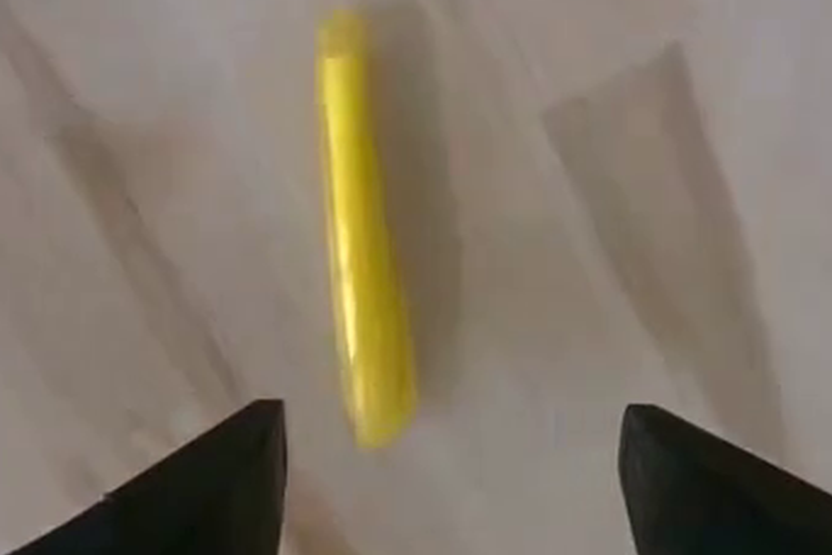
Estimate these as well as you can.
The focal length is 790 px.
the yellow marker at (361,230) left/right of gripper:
Left.
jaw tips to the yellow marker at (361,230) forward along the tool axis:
6.4 centimetres.
